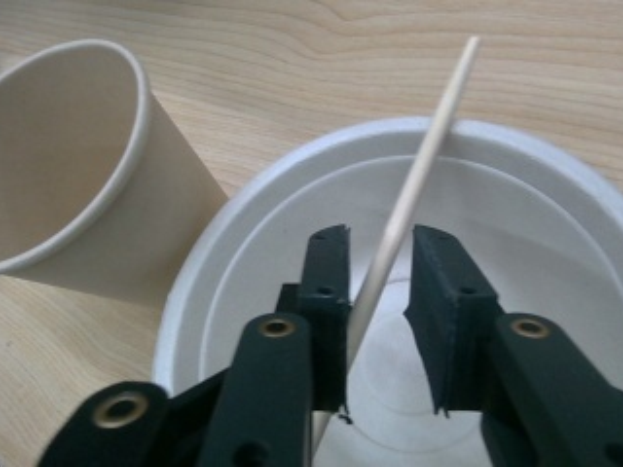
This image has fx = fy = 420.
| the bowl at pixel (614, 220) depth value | 101 mm |
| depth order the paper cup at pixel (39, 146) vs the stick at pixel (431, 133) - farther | the paper cup |
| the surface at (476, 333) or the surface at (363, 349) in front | the surface at (476, 333) |
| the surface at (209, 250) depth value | 127 mm |
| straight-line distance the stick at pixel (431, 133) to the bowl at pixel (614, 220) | 54 mm |
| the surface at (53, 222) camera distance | 163 mm |
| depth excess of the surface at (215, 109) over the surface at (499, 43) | 40 mm |
